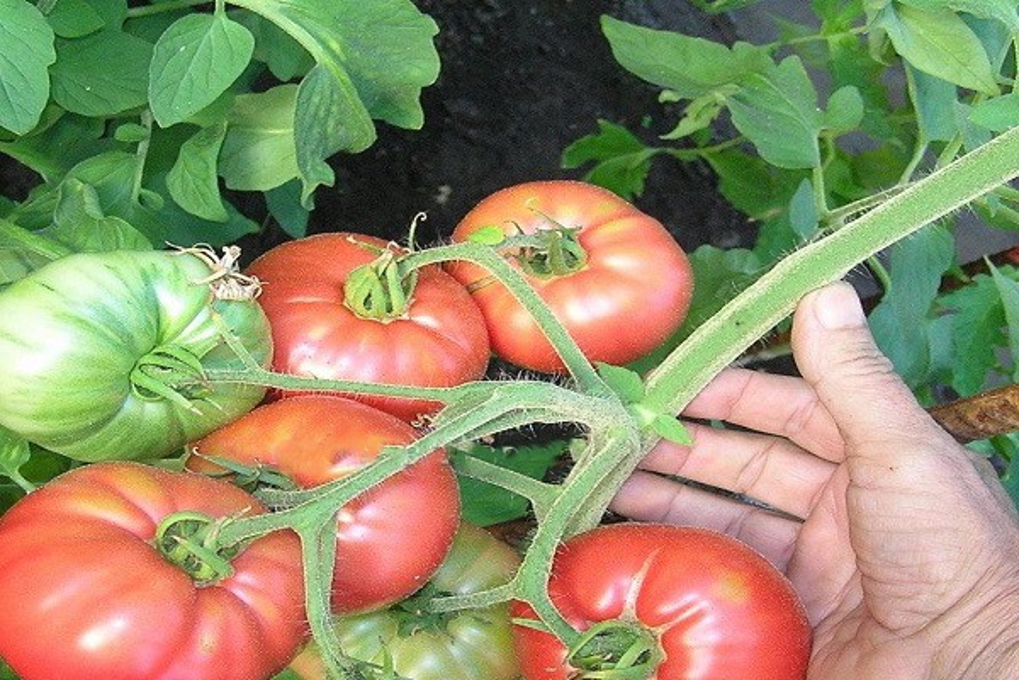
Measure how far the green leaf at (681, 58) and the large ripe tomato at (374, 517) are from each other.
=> About 23.5 centimetres apart.
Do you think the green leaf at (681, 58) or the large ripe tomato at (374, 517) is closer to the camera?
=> That would be the large ripe tomato.
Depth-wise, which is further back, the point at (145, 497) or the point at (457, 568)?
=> The point at (457, 568) is deeper.
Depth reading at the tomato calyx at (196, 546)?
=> Somewhere near 47.5 centimetres.
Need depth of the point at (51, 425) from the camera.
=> About 50.4 centimetres.
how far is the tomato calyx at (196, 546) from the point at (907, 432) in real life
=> Roughly 24.2 centimetres.
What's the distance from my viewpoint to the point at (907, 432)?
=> It's about 58.6 centimetres away.
